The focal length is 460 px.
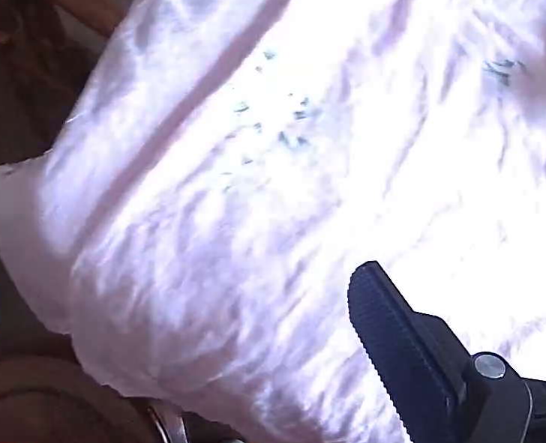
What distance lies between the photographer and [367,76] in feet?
0.90

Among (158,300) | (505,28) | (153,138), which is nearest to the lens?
(158,300)

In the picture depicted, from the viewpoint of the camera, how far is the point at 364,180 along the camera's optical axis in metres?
0.25

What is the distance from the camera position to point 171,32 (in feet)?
0.80

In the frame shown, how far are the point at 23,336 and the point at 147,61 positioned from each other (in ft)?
2.84

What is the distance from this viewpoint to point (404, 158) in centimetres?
25.7

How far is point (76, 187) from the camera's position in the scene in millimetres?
213

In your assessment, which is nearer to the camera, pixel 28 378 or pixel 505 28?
pixel 505 28

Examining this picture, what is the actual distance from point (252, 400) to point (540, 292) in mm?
181

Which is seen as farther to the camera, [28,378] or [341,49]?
[28,378]

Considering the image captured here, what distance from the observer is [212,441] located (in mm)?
852

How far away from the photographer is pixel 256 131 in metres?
0.24

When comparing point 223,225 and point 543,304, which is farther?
point 543,304

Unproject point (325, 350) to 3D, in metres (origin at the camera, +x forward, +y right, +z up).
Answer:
(0.209, 0.026, -0.060)

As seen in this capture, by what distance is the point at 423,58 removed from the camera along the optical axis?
28.8 centimetres

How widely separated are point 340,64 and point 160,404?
483 mm

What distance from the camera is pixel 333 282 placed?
22.0 cm

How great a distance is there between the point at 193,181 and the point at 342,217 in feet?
0.25

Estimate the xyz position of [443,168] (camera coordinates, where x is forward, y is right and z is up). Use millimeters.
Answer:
(261, 102, 28)

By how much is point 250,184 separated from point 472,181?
0.14 meters

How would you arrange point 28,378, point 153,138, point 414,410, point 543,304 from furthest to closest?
point 28,378, point 543,304, point 153,138, point 414,410

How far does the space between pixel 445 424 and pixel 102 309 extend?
0.17m

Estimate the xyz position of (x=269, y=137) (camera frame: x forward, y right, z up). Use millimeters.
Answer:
(242, -1, 44)
